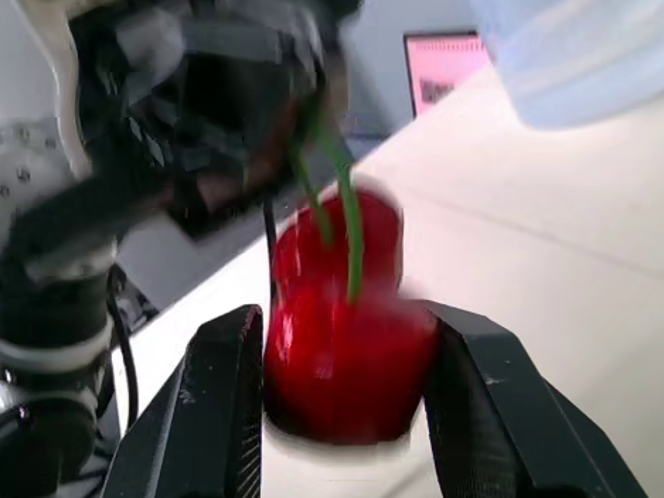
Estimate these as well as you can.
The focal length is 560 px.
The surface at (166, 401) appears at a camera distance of 67mm.
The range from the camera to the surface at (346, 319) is 80mm.
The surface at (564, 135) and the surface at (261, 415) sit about 530mm from each other.
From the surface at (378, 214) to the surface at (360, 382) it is 32mm.
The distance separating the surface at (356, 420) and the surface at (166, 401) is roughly 27mm.
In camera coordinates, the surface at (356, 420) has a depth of 78mm.
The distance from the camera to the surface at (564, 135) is 542mm.
